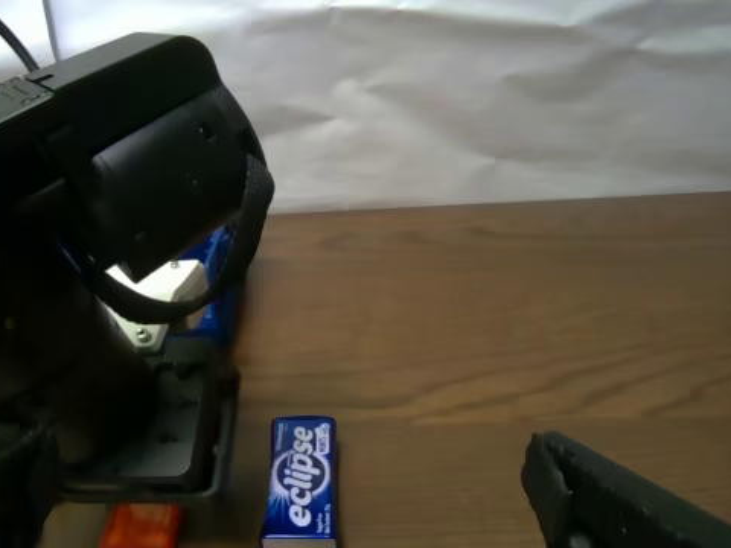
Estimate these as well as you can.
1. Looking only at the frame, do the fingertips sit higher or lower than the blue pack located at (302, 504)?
higher
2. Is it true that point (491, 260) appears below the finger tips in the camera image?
no
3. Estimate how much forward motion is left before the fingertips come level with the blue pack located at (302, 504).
0.088 m
